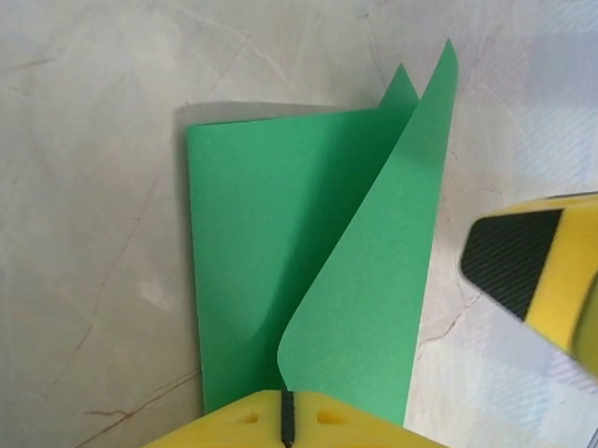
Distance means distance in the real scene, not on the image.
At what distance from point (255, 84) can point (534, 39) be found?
0.473 feet

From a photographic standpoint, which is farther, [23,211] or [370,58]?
[370,58]

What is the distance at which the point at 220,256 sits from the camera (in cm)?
8.5

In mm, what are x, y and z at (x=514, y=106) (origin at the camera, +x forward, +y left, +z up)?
(182, -79, 43)

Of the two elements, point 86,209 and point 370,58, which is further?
point 370,58

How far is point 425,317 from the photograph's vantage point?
0.156 meters

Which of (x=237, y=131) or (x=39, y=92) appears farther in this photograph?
(x=237, y=131)

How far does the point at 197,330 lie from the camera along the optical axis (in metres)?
0.086

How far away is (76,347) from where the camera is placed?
70 millimetres

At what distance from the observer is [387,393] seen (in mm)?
119

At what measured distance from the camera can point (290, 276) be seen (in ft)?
0.316

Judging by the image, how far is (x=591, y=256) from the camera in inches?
4.58

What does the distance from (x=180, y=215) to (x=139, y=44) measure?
0.087ft

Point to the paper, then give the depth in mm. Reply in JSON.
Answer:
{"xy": [255, 220], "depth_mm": 89}

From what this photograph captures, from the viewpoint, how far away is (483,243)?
0.391 ft

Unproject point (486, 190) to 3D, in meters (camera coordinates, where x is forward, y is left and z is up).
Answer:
(0.175, -0.066, 0.012)

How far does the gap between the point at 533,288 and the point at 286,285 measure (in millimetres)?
63

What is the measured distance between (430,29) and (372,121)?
0.127ft
